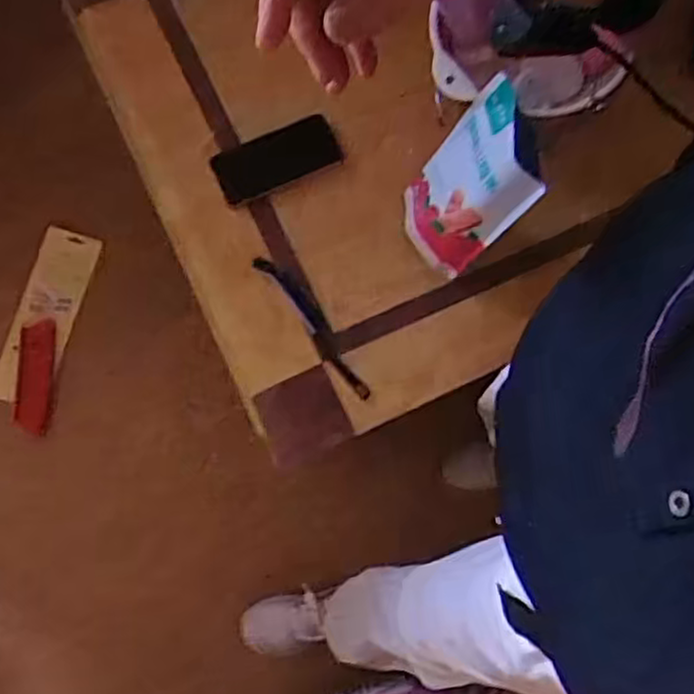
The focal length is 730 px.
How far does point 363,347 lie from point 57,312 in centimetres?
79.5

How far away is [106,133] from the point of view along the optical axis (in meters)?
1.427

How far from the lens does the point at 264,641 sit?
121.3 centimetres

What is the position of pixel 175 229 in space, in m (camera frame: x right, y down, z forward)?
(-0.216, -0.149, 0.919)

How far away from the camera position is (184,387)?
1377 millimetres

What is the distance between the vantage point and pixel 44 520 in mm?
1347

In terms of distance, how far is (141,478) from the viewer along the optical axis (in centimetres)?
136.9

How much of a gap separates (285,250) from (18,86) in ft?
2.481

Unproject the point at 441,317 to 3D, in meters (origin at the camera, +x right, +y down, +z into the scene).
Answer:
(0.124, -0.039, 0.950)

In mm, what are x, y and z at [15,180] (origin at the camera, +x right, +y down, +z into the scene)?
(-673, -339, 1480)

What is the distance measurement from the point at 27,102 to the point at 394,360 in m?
0.935

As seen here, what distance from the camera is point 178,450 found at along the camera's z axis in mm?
1382

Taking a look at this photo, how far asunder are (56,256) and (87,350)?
0.210 m

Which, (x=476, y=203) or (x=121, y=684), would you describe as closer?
(x=476, y=203)

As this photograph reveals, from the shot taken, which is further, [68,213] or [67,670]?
[68,213]

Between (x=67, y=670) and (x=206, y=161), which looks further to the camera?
(x=67, y=670)

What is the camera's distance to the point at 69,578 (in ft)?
4.460

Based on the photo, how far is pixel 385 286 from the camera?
3.139 ft

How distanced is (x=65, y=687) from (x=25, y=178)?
98.7 centimetres

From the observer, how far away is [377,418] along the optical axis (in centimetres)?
91.2

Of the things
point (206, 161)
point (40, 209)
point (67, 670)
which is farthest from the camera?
point (40, 209)

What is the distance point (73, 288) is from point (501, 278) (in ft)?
2.958

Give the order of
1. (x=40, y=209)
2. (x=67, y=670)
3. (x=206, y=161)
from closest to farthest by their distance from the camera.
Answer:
1. (x=206, y=161)
2. (x=67, y=670)
3. (x=40, y=209)
